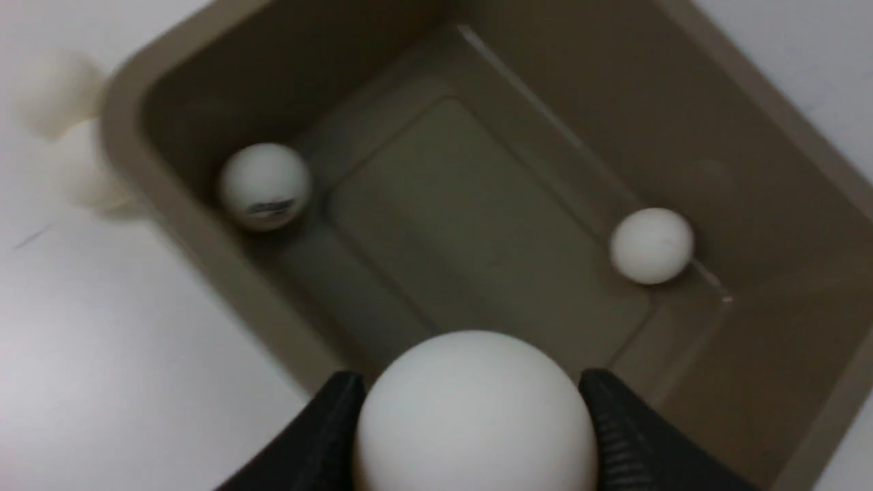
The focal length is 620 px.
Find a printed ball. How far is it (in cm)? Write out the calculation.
Location: (265, 185)
Edge pixels: (223, 207), (307, 165)
Span in pixels = sqrt((307 - 223)**2 + (207 - 165)**2) = 94 px
True span ~ 4.1 cm
Depth = focal length * true span / span in pixels = 620 * 4.1 / 94 = 27.0 cm
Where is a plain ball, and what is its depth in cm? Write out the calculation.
Location: (651, 246)
Edge pixels: (609, 246), (694, 246)
Span in pixels = 694 - 609 = 85 px
True span ~ 4.3 cm
Depth = focal length * true span / span in pixels = 620 * 4.3 / 85 = 31.4 cm
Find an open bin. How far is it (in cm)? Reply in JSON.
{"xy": [190, 239], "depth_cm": 20.5}
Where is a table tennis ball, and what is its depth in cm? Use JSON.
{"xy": [474, 423], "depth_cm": 9.5}
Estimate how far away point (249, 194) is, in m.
0.267
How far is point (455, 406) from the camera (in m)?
0.098
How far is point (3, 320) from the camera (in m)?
0.268
